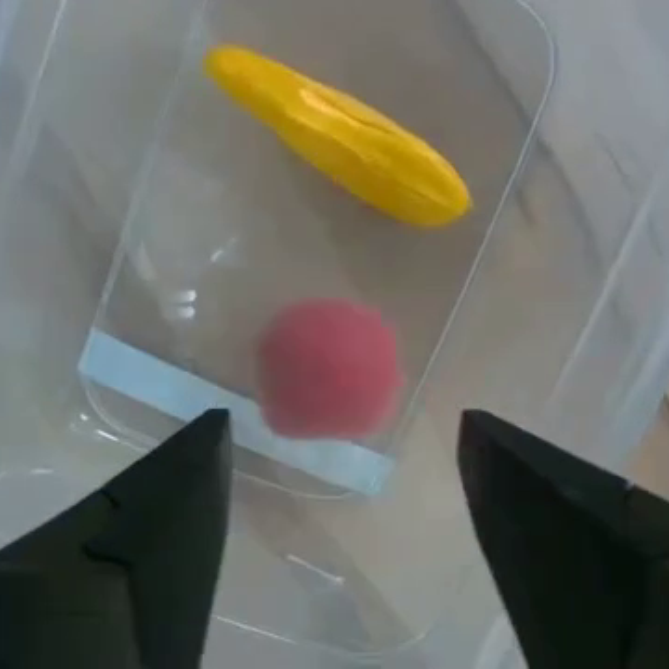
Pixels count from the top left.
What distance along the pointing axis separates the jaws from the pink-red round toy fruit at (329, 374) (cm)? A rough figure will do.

4 cm

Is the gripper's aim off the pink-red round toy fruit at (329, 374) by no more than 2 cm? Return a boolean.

true

